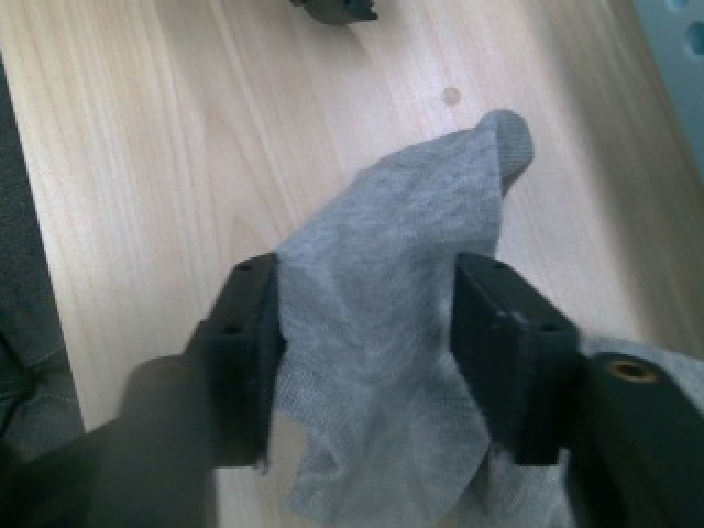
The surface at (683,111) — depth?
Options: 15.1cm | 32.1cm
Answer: 15.1cm
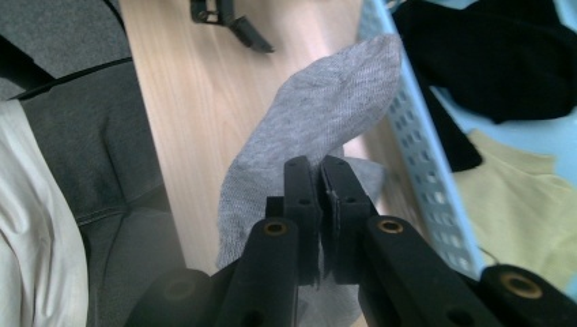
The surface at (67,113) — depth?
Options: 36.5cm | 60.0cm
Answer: 36.5cm
